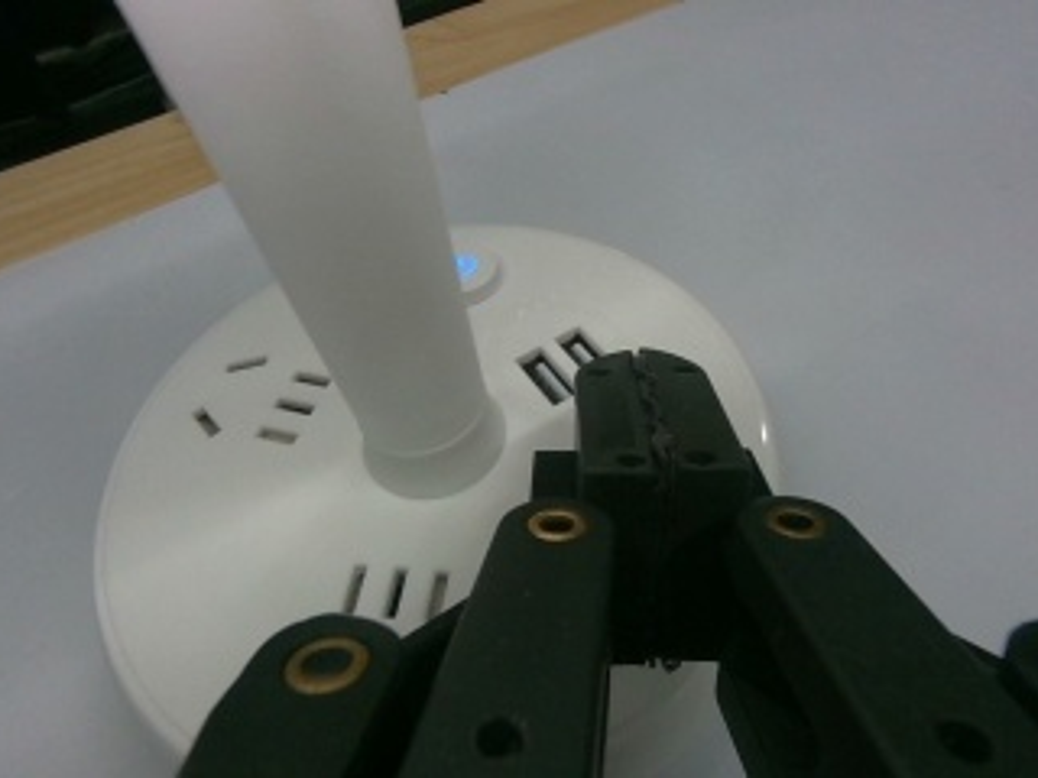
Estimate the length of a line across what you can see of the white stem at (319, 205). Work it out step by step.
Actual size ≈ 2.1 cm
Edges: (256, 241), (426, 146)
Size in pixels = √((426 − 256)² + (241 − 146)²) = 195 px
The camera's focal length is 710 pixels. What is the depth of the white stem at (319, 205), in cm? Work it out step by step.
Depth = focal length × actual size / size in pixels = 710 × 2.1 / 195 = 7.6 cm
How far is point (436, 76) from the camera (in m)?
0.271
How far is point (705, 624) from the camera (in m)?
0.080
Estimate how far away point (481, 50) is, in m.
0.283
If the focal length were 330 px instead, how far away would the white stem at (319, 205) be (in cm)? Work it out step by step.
Depth = focal length × actual size / size in pixels = 330 × 2.1 / 195 = 3.6 cm
